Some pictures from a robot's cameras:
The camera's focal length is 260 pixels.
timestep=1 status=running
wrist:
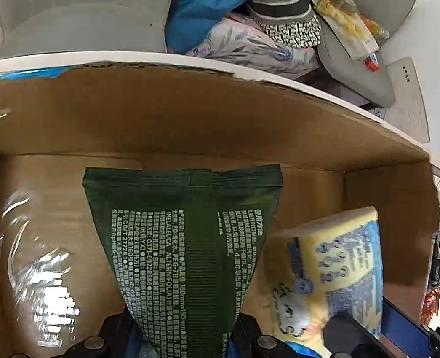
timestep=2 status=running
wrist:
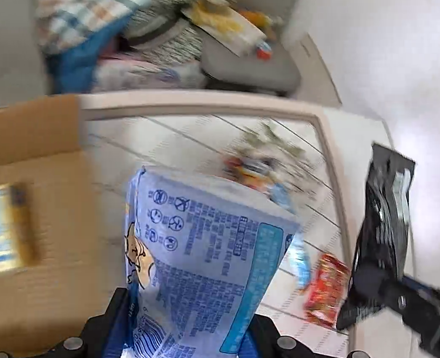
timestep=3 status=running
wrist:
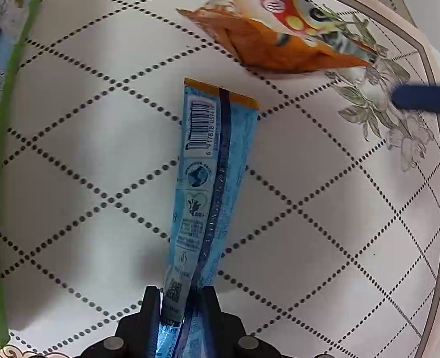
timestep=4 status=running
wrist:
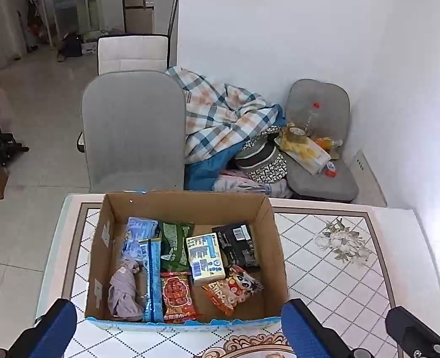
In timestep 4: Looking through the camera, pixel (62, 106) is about 2121 millimetres away.
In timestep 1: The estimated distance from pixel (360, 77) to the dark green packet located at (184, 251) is 950 millimetres.
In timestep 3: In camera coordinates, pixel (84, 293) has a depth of 117 millimetres.
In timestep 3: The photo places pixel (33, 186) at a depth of 117 millimetres.
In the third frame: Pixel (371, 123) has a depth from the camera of 174 millimetres.
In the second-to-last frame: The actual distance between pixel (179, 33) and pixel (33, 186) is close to 128 millimetres.
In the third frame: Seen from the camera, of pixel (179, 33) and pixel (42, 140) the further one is pixel (179, 33).
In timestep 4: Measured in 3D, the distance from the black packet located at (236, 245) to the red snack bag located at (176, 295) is 170 millimetres.
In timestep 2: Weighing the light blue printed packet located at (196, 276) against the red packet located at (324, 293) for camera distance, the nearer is the light blue printed packet.
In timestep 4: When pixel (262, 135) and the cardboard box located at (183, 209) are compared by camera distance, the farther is pixel (262, 135).
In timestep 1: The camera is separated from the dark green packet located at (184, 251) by 84 millimetres.
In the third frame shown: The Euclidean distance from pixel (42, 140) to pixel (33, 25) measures 93 millimetres.
